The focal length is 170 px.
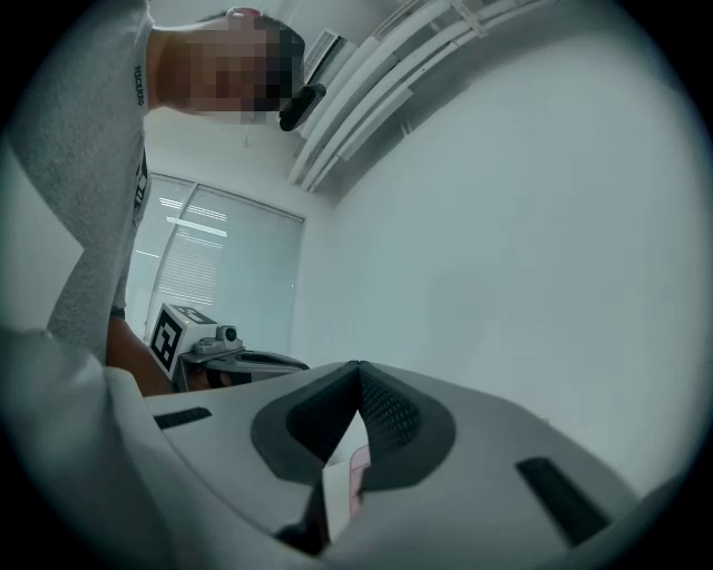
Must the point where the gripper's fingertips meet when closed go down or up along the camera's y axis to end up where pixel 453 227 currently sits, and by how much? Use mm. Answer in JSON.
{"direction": "up", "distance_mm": 275}

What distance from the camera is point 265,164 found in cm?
132.6

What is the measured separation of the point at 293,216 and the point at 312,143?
647 millimetres

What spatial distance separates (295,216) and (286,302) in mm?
777

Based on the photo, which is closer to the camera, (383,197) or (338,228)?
(383,197)

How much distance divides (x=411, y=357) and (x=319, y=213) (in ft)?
4.901

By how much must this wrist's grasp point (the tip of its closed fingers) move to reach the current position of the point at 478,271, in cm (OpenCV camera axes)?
(42.7, -9.3, 40.5)

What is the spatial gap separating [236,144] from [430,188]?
6.111 feet

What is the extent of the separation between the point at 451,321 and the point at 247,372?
0.621 metres

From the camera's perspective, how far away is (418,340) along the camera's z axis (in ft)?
2.113

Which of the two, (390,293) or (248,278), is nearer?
(390,293)

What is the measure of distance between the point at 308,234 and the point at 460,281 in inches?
51.47

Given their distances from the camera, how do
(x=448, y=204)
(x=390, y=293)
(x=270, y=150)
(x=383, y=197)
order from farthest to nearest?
1. (x=270, y=150)
2. (x=383, y=197)
3. (x=390, y=293)
4. (x=448, y=204)

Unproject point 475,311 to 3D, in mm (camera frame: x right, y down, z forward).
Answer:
(398, 97, 500)

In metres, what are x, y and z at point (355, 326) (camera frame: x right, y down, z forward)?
(-0.011, 0.262, 0.980)

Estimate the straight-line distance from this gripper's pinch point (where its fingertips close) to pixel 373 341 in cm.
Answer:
77.6

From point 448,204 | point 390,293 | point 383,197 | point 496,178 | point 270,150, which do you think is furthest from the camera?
point 270,150

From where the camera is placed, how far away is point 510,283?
421 mm

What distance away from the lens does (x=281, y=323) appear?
122.5 centimetres

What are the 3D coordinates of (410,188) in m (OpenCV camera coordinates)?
(0.291, -0.519, 0.836)

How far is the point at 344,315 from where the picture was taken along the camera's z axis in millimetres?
1099

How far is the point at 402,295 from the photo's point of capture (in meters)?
0.757

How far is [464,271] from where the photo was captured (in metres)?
0.553

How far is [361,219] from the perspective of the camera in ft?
3.879

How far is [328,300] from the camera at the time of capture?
1.325m

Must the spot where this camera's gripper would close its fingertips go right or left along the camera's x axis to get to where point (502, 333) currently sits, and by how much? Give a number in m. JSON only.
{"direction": "right", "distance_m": 0.457}

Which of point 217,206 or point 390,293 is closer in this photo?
point 390,293
